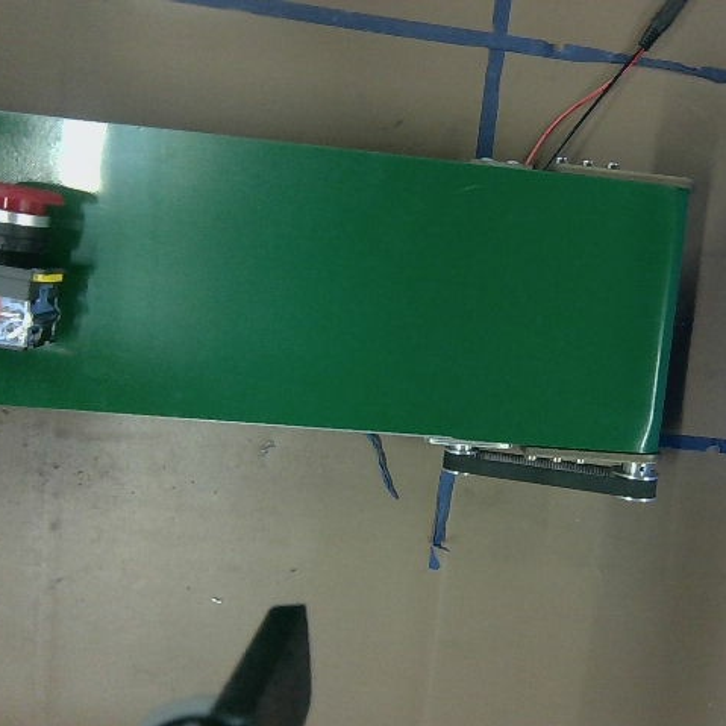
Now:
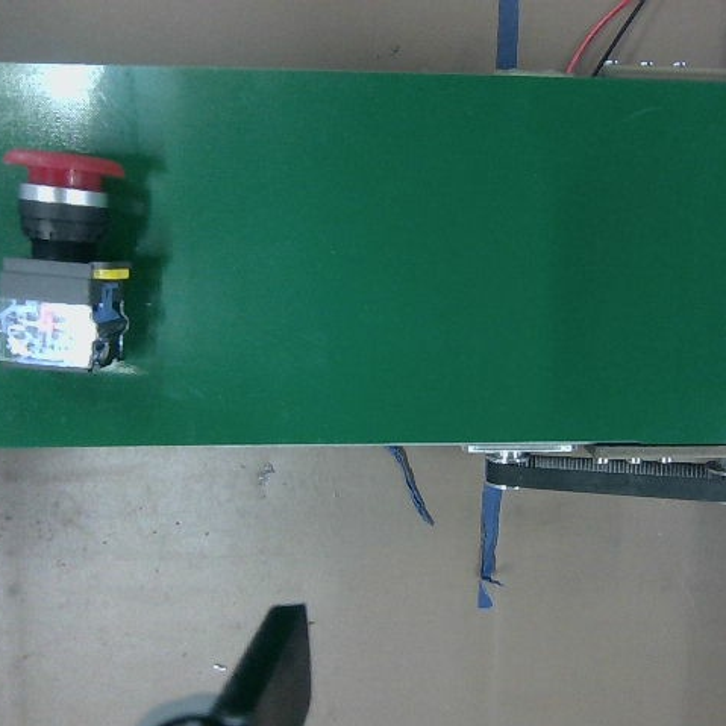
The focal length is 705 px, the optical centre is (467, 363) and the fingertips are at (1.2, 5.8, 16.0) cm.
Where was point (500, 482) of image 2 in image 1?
[454, 469]
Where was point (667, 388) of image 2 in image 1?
[584, 406]
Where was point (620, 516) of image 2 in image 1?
[547, 503]
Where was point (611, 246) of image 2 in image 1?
[545, 296]
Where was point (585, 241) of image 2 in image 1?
[526, 291]
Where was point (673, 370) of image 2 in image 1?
[589, 393]
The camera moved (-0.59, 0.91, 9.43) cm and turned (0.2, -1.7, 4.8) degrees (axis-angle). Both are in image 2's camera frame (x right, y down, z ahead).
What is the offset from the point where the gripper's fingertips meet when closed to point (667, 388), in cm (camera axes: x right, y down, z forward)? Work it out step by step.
Same point in image 1: (584, 406)
Lens distortion: small
Corrected for the turn = (584, 406) rotated by (-0.2, 1.7, -4.8) degrees = (609, 398)
Disparity in x = 609 - 667 = -58 px
Pixels from centre = 609 - 467 = 142 px
Depth = (focal length × move right - pixels from centre × move ahead) / disparity = (705 × (-0.59) - 142 × 9.43) / (-58) = (-415.95 - 1339.06) / (-58) = -1755.01 / (-58) = 30.3 cm
Right of the camera = (x - centre x) × depth / focal length = (667 - 467) × 30.3 / 705 = 8.6 cm
Down from the camera = (y - centre y) × depth / focal length = (388 - 363) × 30.3 / 705 = 1.1 cm
Offset = (right, down, depth) - fingertips = (8.6, 1.1, 30.3) - (1.2, 5.8, 16.0) = (7.4, -4.7, 14.3) cm
Would the fingertips close on that exact spot? no
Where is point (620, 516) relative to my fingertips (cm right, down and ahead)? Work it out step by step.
Same point in image 1: (547, 503)
Lens distortion: small
Corrected for the turn = (547, 503) rotated by (-0.2, 1.7, -4.8) degrees = (580, 498)
Disparity in x = 580 - 620 = -40 px
Pixels from centre = 580 - 467 = 113 px
Depth = (focal length × move right - pixels from centre × move ahead) / disparity = (705 × (-0.59) - 113 × 9.43) / (-40) = (-415.95 - 1065.59) / (-40) = -1481.54 / (-40) = 37.0 cm
Right of the camera = (x - centre x) × depth / focal length = (620 - 467) × 37.0 / 705 = 8.0 cm
Down from the camera = (y - centre y) × depth / focal length = (516 - 363) × 37.0 / 705 = 8.0 cm
Offset = (right, down, depth) - fingertips = (8.0, 8.0, 37.0) - (1.2, 5.8, 16.0) = (6.8, 2.2, 21.0) cm
Would the fingertips close on that exact spot? no
